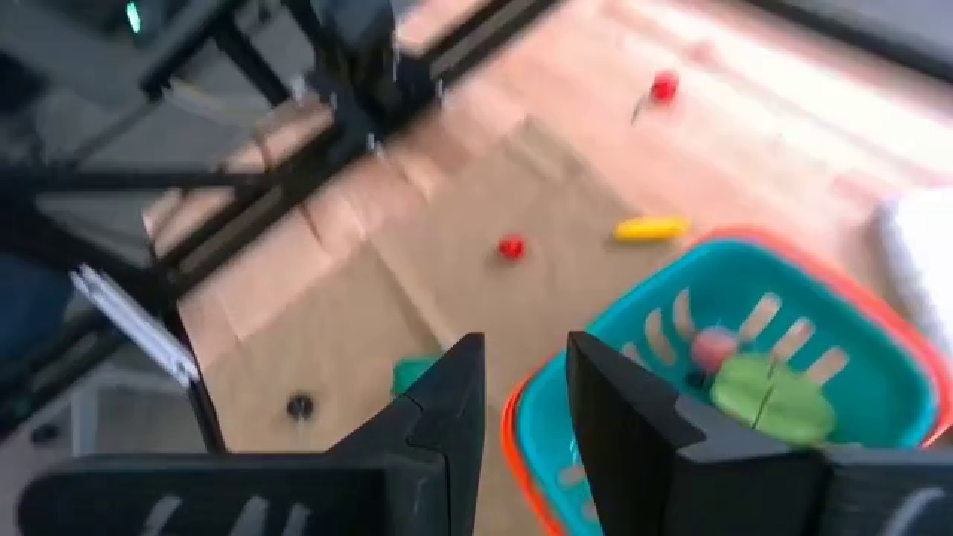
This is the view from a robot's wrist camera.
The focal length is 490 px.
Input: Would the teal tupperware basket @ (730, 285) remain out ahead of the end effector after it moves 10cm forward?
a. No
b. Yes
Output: b
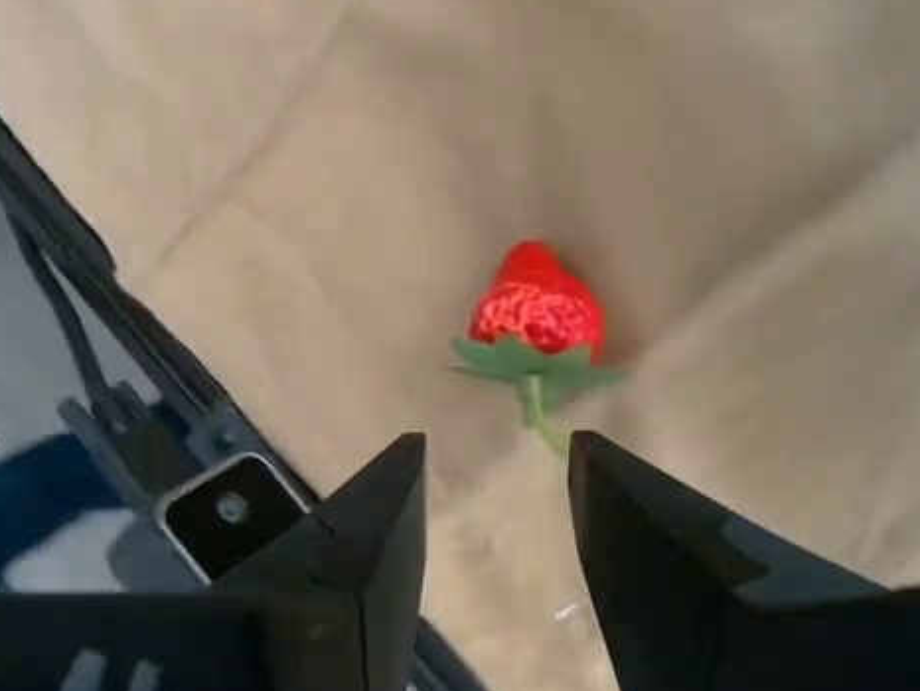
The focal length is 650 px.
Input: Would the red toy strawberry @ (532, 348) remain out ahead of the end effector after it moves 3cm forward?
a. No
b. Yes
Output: b
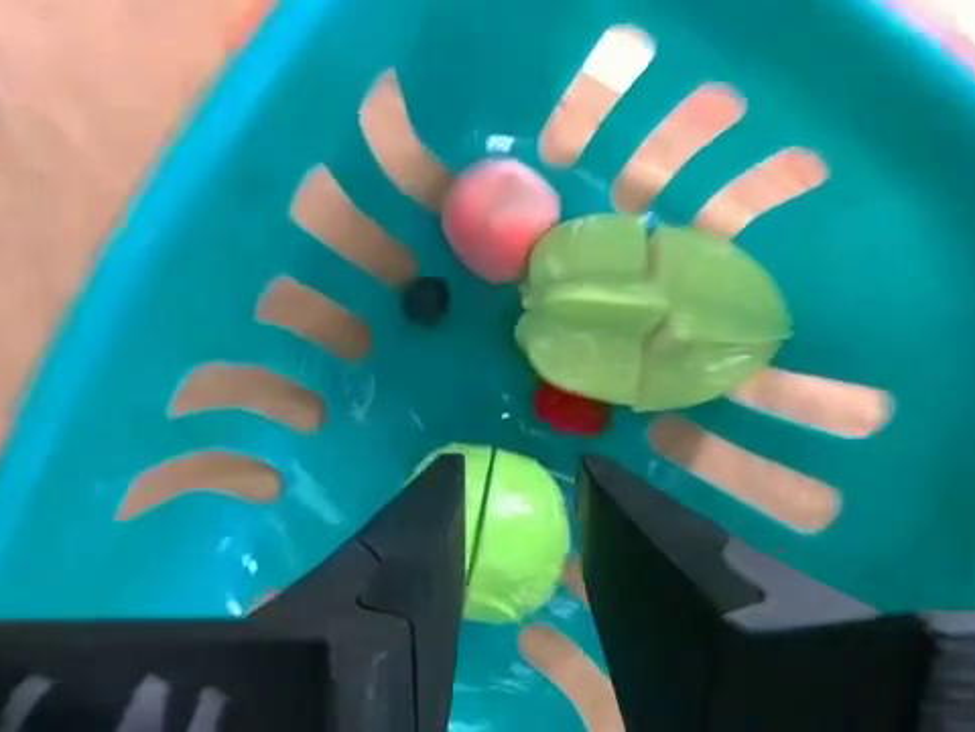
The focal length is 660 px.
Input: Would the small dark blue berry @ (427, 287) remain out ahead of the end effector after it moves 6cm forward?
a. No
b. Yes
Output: b
